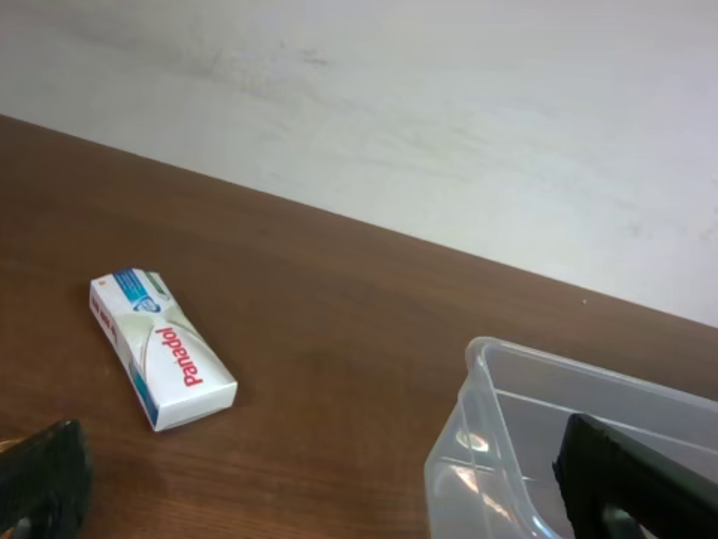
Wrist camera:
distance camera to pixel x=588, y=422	3.5 inches.
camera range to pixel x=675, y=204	24.9 inches.
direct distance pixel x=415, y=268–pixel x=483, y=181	5.8 inches.
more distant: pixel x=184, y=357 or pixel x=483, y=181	Pixel x=483, y=181.
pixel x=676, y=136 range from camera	23.3 inches.
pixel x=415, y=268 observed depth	22.3 inches.
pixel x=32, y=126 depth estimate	21.5 inches.
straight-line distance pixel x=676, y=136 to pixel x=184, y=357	23.8 inches.
